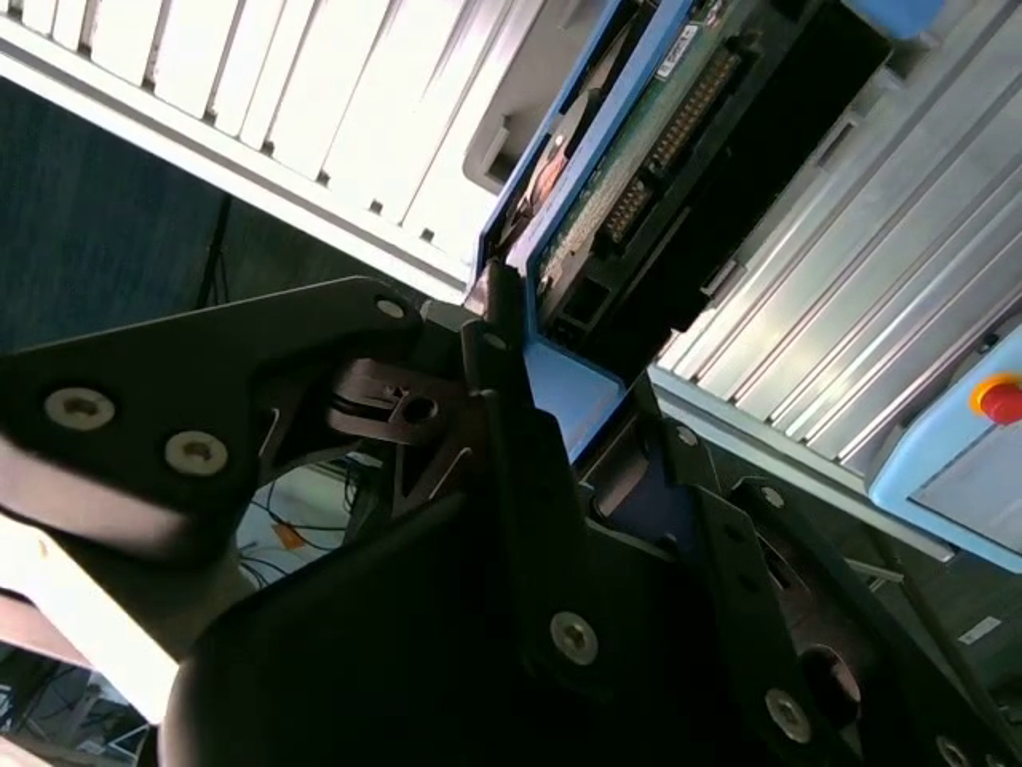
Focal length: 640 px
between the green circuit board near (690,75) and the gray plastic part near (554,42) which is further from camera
My answer is the gray plastic part.

